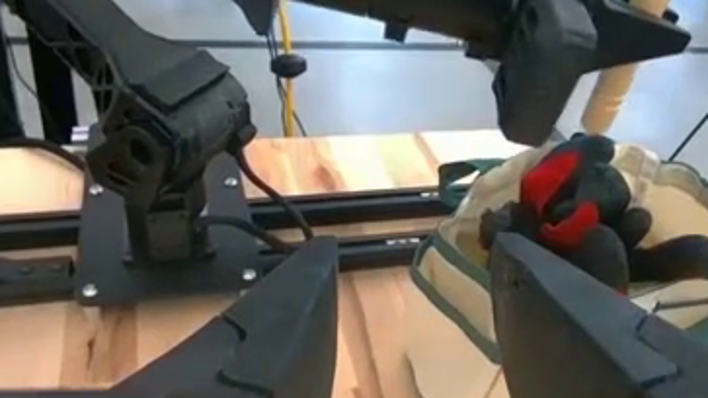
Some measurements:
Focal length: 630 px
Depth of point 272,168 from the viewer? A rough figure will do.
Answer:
Estimated at 59 centimeters.
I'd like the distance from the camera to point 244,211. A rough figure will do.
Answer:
It's 50 centimeters away.
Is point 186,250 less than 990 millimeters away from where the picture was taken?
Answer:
Yes.
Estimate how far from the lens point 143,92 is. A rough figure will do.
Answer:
37 centimeters or so.
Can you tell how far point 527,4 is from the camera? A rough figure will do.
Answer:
25 centimeters or so.
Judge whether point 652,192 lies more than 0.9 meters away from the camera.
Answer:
No.
